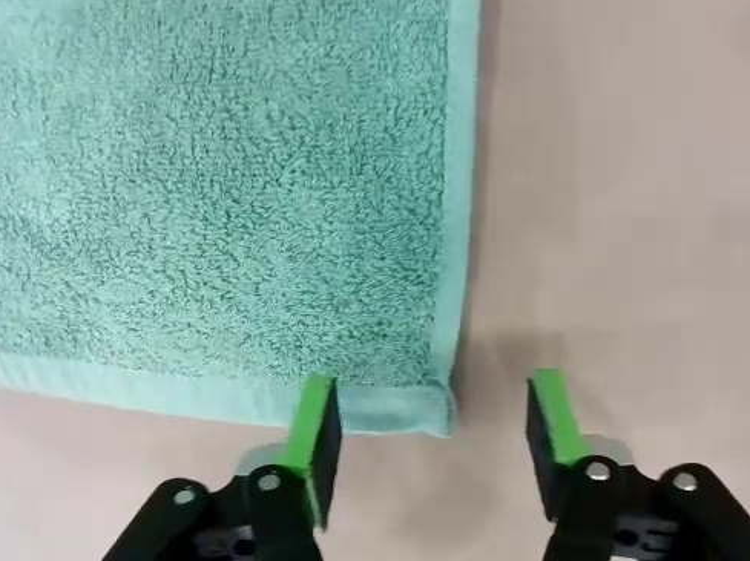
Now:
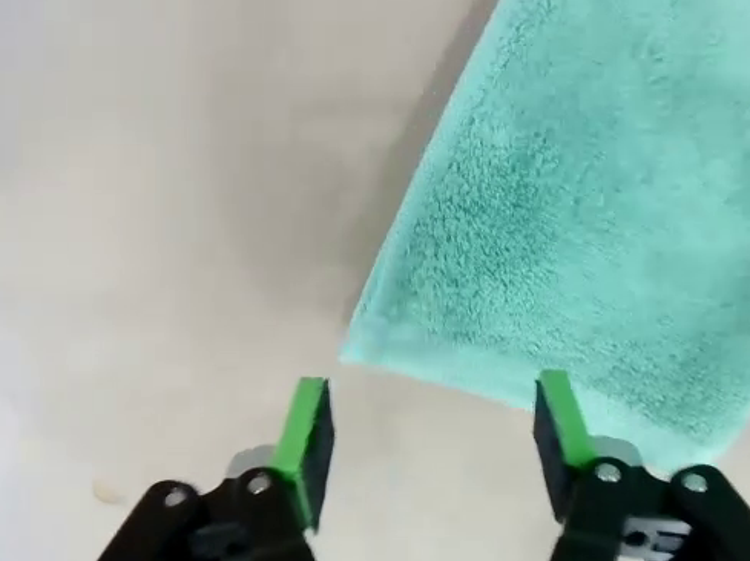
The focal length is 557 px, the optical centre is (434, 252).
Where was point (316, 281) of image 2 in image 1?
out of view
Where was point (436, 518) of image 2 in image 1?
[56, 538]
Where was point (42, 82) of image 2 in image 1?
out of view
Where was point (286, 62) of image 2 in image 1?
out of view
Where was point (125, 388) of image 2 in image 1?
out of view
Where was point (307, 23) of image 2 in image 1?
out of view
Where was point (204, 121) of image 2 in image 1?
out of view
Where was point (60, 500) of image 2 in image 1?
out of view
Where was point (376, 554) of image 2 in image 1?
out of view
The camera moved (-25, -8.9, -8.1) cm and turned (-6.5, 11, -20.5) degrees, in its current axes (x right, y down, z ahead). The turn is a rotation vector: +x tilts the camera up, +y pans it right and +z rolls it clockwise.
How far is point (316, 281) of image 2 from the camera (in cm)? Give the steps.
Same point in image 1: out of view, so can't triangulate
Depth ~ 19.0 cm
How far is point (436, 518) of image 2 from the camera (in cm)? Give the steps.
Same point in image 1: (56, 538)
Lens distortion: too large to triangulate
Depth ~ 24.7 cm
